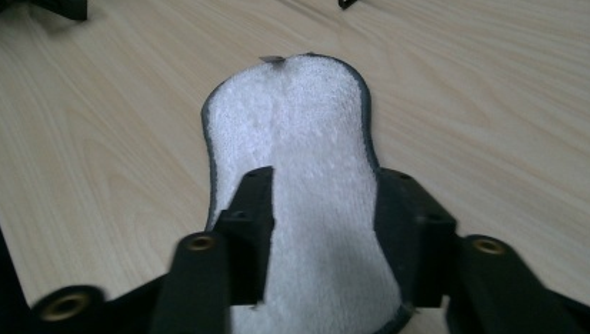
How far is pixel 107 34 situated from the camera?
273mm

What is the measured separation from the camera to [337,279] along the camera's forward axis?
0.139 m

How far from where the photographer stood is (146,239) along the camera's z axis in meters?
0.170

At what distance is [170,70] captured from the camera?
0.233 meters

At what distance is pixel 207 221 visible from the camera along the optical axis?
0.166 metres

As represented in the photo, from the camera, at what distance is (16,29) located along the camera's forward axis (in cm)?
30.8

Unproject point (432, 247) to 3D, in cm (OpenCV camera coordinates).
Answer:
(3.1, 1.8, 7.0)

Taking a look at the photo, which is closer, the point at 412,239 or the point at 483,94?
the point at 412,239

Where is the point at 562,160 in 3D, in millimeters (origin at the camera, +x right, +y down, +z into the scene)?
(129, -3, 149)

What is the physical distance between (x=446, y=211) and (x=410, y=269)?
16 millimetres

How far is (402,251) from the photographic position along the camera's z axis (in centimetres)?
7.8

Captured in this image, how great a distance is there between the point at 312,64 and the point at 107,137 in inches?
5.81

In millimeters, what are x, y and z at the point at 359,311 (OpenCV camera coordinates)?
(27, 61, 131)

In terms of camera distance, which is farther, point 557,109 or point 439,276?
point 557,109

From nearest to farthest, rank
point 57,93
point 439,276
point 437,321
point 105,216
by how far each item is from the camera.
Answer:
point 439,276 → point 437,321 → point 105,216 → point 57,93

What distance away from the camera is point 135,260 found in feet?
0.541

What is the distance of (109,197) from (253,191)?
0.144 m

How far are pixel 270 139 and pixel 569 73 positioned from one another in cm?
16.9

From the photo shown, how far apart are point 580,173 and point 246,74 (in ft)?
0.616

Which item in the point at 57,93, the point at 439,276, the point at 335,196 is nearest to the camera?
the point at 439,276

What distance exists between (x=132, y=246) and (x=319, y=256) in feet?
0.340

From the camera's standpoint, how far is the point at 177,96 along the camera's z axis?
0.717ft
